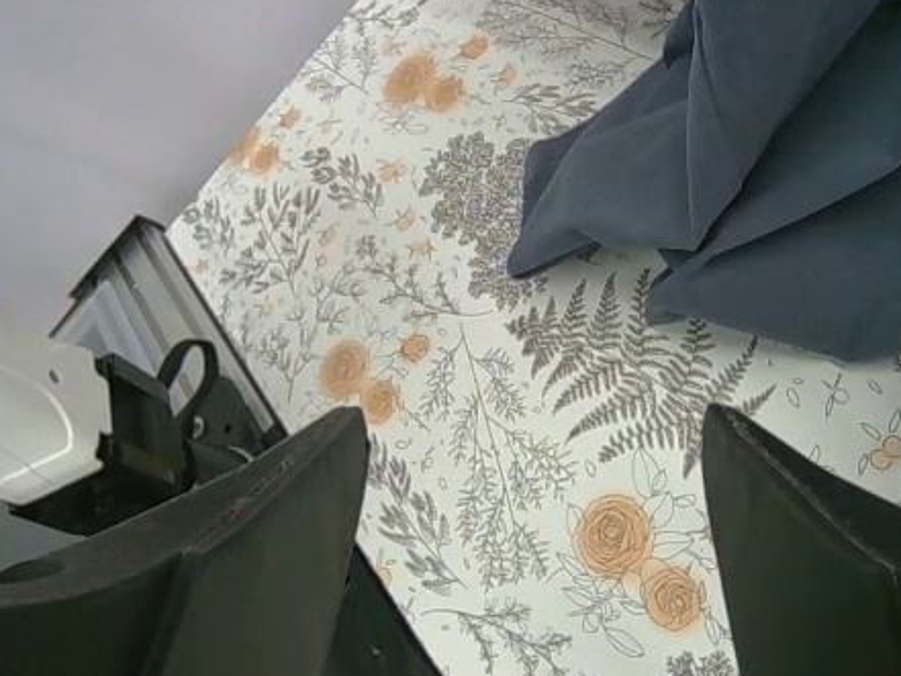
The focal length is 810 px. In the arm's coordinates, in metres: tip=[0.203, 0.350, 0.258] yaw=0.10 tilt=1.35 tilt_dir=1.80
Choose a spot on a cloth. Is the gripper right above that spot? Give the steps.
Cloth: at (822, 129)
Where the gripper would land: (809, 582)
Gap right in the picture ≈ 0.045 m
Gap up in the picture ≈ 0.158 m
Picture right, in the arm's axes = (cos(yaw), sin(yaw)) = (cos(0.10), sin(0.10)) = (0.995, 0.100)
Picture up, in the arm's axes = (-sin(yaw), cos(yaw)) = (-0.100, 0.995)
Move = gap right × picture right + gap up × picture up = 0.045 × (0.995, 0.100) + 0.158 × (-0.100, 0.995) = (0.029, 0.162) m
Goal = tip + move = (0.203, 0.350) + (0.029, 0.162) = (0.232, 0.512) m
Distance to move = √(0.029² + 0.162²) = 0.165 m
Lined up (within 0.02 m)? 0.165 ≥ 0.02, so no
